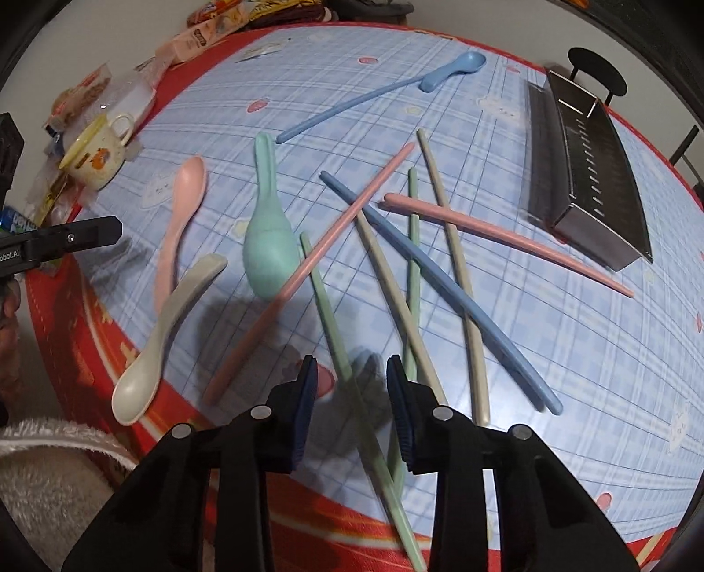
front-most of point 210,100, point 466,393: Point 466,393.
point 286,429 camera depth: 73 mm.
point 361,485 depth estimate: 123 mm.
point 210,100 → point 309,519 length: 464 mm.
